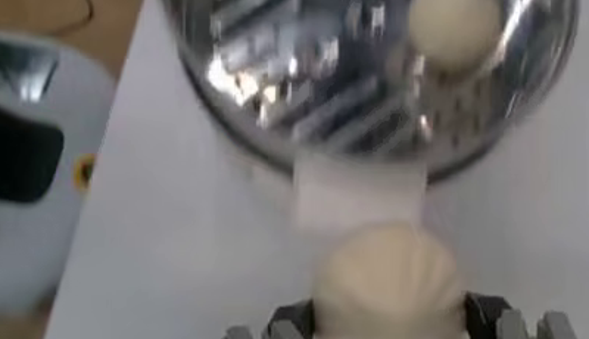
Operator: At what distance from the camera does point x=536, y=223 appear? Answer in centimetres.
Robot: 51.4
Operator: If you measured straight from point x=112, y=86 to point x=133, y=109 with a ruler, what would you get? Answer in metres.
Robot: 0.650
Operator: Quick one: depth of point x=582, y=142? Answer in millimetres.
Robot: 545
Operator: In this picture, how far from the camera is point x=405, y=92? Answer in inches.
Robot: 15.0
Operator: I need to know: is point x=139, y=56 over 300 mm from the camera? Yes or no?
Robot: Yes.
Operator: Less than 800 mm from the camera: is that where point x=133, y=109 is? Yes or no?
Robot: Yes.
